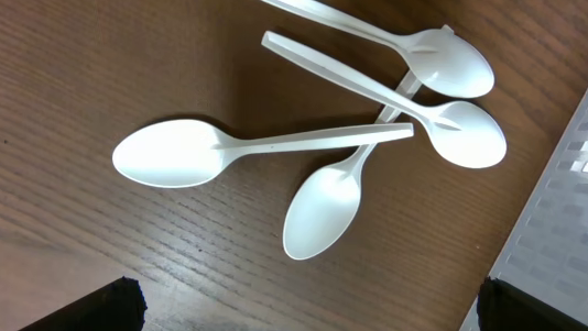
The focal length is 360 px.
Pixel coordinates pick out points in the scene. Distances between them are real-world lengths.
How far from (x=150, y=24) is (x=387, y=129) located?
0.146m

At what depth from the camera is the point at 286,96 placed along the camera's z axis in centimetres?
21.2

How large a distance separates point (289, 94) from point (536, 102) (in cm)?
16.2

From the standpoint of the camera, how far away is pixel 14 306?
0.688 feet

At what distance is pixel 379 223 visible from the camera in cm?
22.4

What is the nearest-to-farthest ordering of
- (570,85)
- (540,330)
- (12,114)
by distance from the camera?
1. (540,330)
2. (12,114)
3. (570,85)

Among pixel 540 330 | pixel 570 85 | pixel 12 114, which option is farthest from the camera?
pixel 570 85

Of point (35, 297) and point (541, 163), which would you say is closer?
point (35, 297)

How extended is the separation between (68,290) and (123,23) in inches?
6.20

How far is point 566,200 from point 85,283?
0.286 metres

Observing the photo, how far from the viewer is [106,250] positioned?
0.694 feet

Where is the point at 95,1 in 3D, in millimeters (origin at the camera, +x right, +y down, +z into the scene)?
(-109, -90, 199)

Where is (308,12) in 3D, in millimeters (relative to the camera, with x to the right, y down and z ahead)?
(9, -88, 206)

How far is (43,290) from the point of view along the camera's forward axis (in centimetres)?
21.0

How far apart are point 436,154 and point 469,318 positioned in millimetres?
114

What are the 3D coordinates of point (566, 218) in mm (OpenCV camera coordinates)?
(154, 30, 194)

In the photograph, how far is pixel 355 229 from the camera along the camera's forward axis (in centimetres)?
22.3

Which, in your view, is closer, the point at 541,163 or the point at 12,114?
the point at 12,114

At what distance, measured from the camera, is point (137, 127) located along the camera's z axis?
207 millimetres

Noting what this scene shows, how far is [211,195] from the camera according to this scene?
0.214m

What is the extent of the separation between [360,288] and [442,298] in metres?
0.057

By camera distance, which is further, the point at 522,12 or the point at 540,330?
the point at 522,12

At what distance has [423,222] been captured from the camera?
0.744 ft
